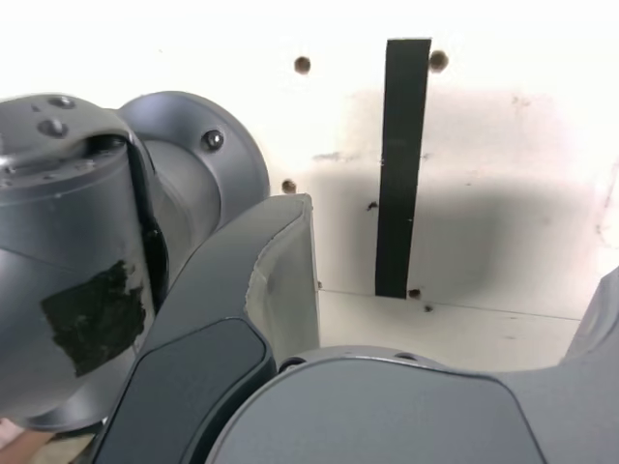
Between the point at column 314, row 22 and the point at column 537, row 255, the lens is nearest to the point at column 314, row 22.
In this image, the depth of the point at column 176, row 86 is roughly 21 cm.
In camera coordinates, the point at column 250, row 116 has a depth of 21 cm.
